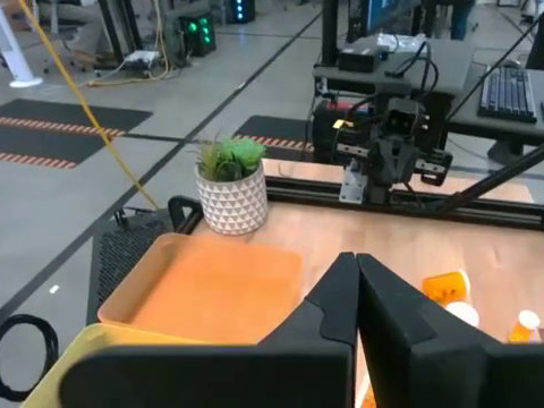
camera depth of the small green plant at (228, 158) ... 66.5 centimeters
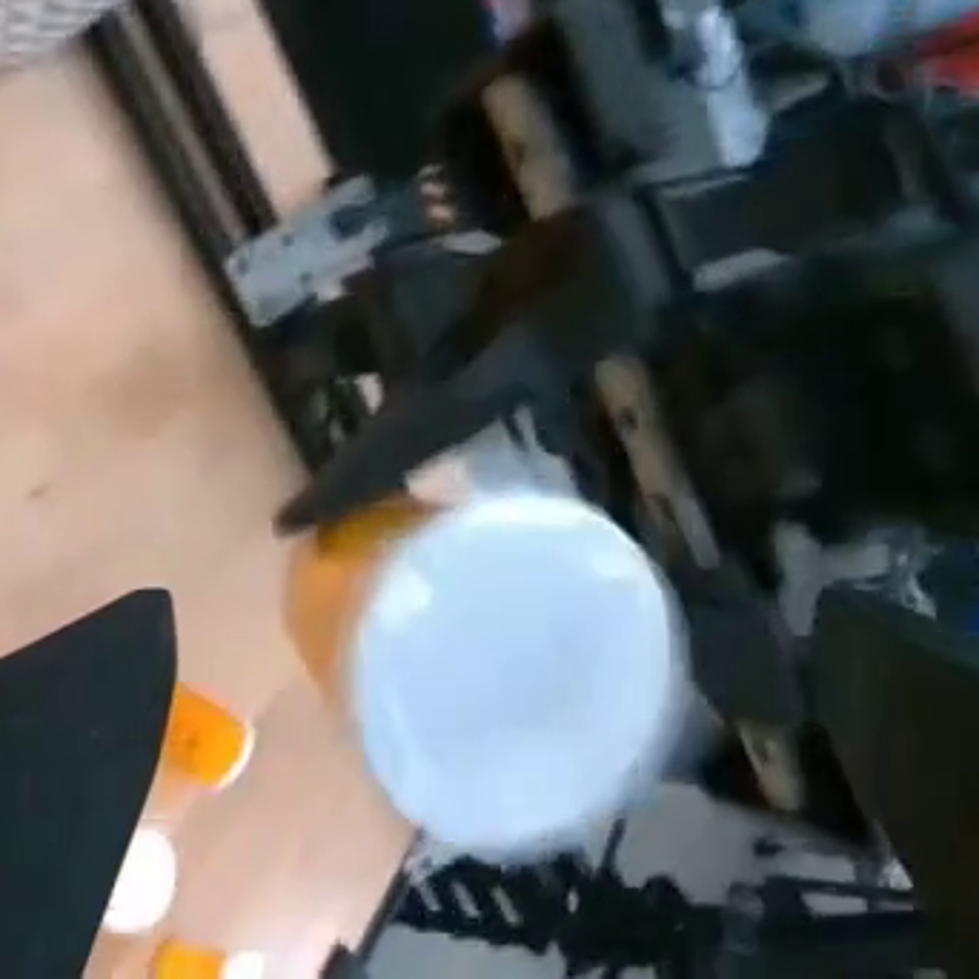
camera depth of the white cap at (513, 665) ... 11.5 centimeters
